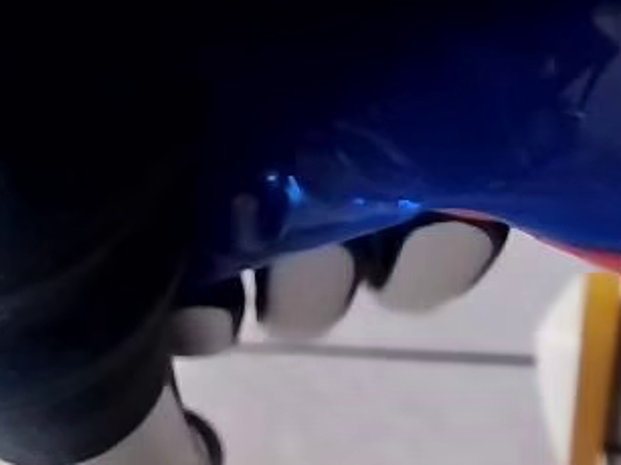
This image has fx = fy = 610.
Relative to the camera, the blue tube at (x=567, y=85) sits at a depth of 8.6 centimeters.
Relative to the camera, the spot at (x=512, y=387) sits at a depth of 48.2 centimeters.
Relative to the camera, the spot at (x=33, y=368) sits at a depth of 6.7 centimeters.
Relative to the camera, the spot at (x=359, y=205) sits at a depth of 9.2 centimeters.
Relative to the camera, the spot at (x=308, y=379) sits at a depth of 55.6 centimeters.
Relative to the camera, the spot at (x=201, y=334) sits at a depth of 10.5 centimeters.
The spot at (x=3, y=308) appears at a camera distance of 6.2 centimeters.
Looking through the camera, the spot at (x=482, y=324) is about 46.6 centimeters away.
